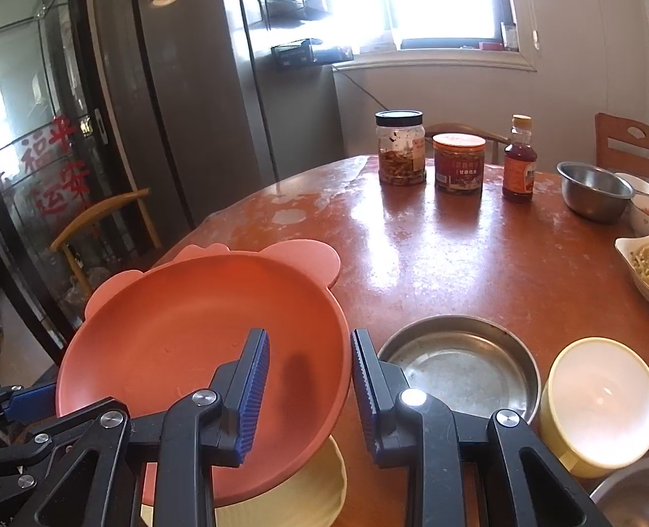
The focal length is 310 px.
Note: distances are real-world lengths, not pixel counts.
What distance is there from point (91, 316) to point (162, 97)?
1174mm

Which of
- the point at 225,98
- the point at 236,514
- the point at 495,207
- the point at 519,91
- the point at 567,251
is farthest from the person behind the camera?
the point at 519,91

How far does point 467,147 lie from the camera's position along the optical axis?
0.476 m

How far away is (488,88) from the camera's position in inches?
40.77

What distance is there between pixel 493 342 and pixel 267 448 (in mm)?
222

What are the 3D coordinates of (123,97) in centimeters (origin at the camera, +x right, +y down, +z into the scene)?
(-94.8, -78.6, 111.4)

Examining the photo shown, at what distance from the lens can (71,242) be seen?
1249mm

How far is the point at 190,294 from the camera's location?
6.65 inches

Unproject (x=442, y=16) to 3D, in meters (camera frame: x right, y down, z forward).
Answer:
(0.540, -1.088, 0.998)

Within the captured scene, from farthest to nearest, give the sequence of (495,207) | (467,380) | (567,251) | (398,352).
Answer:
(495,207) > (567,251) > (398,352) > (467,380)

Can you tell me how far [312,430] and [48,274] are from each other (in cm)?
170.9

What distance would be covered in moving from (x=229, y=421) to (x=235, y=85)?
977 millimetres

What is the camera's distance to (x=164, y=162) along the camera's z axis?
1.180m

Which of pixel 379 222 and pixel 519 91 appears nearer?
pixel 379 222

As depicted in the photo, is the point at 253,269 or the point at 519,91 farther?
the point at 519,91

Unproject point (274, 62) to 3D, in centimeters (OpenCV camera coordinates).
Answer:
(-16.5, -68.7, 91.0)

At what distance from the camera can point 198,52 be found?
79.5cm

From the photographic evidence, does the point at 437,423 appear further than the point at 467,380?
No

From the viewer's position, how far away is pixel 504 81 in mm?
983

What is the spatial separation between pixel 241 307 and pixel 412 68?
136.9 centimetres

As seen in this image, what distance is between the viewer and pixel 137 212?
147.6cm

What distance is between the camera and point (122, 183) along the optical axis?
1432 millimetres

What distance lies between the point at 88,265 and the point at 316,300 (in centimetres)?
176.5
